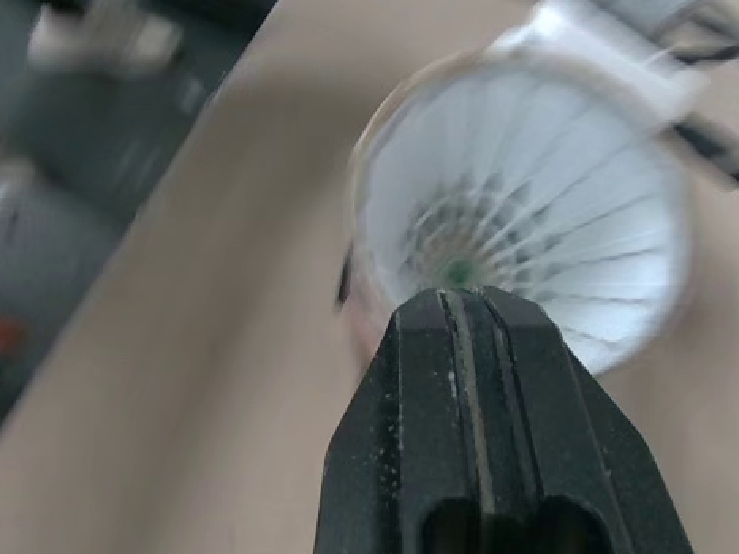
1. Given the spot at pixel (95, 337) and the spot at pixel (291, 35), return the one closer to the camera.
spot at pixel (95, 337)
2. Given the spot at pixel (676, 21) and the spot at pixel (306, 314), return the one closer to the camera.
spot at pixel (676, 21)
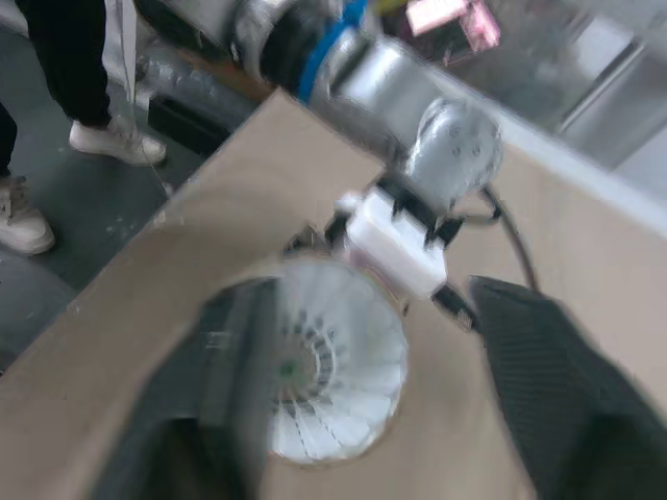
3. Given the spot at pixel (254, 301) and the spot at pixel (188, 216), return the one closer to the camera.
spot at pixel (254, 301)
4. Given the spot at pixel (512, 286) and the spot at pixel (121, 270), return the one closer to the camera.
spot at pixel (512, 286)
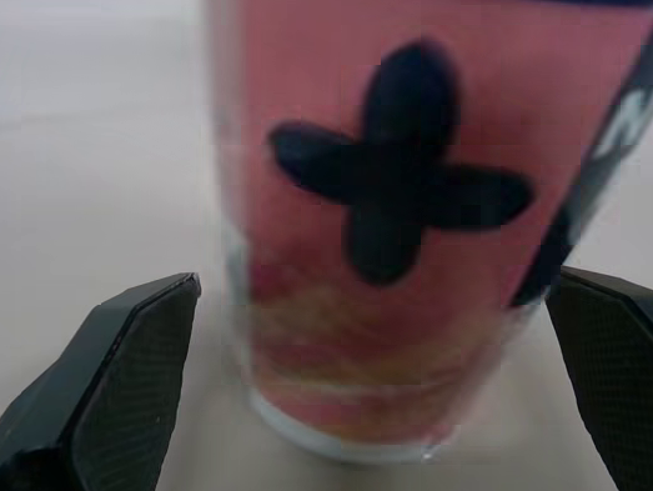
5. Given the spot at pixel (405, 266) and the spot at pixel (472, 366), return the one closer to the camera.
spot at pixel (405, 266)
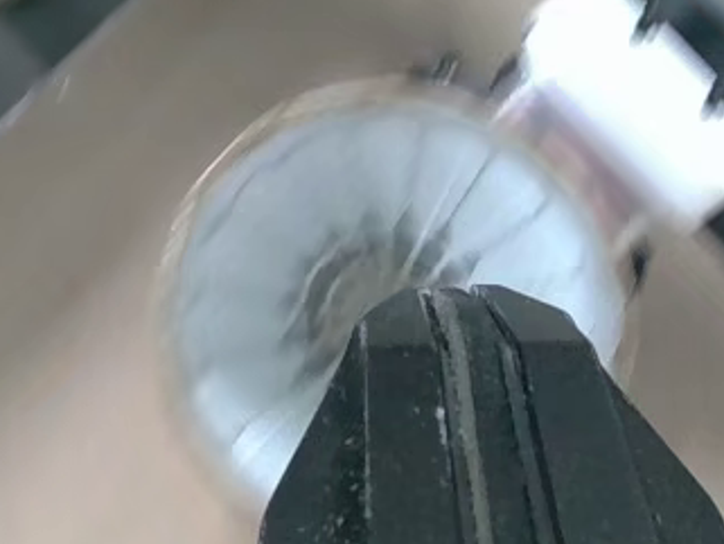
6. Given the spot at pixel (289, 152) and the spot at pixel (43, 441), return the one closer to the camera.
spot at pixel (289, 152)
